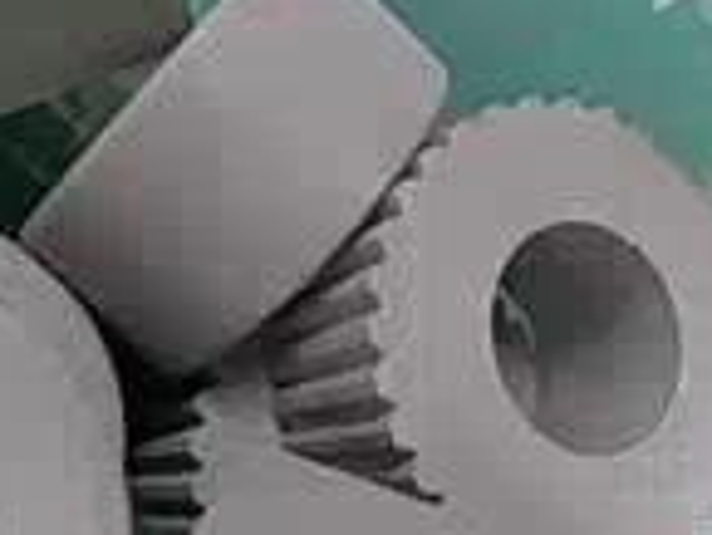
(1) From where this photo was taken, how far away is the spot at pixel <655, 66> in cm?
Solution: 24.0 cm
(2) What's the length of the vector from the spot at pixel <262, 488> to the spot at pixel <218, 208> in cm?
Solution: 5.8 cm
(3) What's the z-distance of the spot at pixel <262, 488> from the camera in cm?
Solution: 18.8 cm
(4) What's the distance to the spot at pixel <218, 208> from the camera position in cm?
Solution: 21.2 cm
